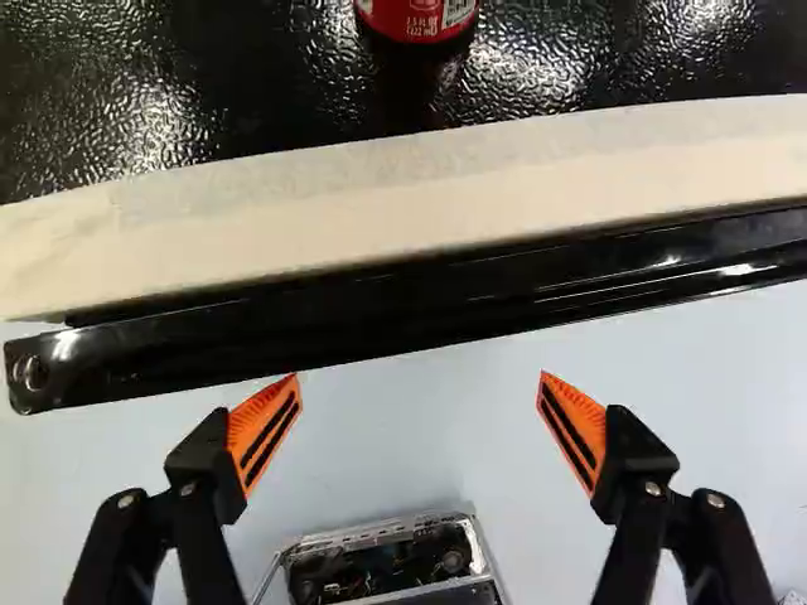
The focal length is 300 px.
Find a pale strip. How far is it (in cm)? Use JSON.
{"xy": [272, 214], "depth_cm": 12.5}
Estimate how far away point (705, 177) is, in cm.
13.3
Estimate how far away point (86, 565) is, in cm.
8.0
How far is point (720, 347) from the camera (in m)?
0.961
